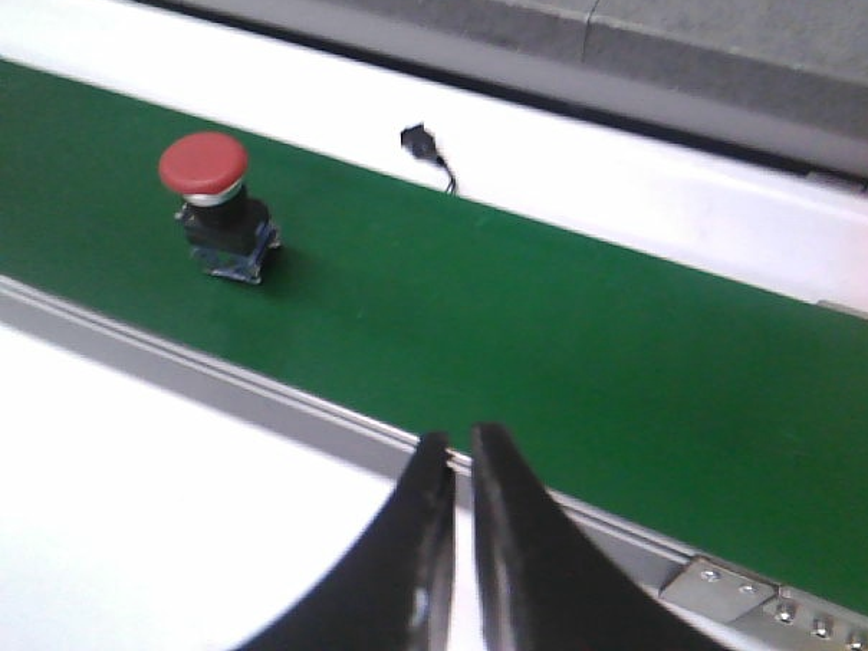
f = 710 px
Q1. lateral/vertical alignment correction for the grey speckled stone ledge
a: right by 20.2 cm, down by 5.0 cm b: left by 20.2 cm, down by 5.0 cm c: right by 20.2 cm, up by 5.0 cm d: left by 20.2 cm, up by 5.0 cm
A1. c

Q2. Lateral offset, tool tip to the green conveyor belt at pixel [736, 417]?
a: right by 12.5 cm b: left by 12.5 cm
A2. a

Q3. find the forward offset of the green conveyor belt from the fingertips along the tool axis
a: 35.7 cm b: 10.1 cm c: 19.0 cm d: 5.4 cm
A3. c

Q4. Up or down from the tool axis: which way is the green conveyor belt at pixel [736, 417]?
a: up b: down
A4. b

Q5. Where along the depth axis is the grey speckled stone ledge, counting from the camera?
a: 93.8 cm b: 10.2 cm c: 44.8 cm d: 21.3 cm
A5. c

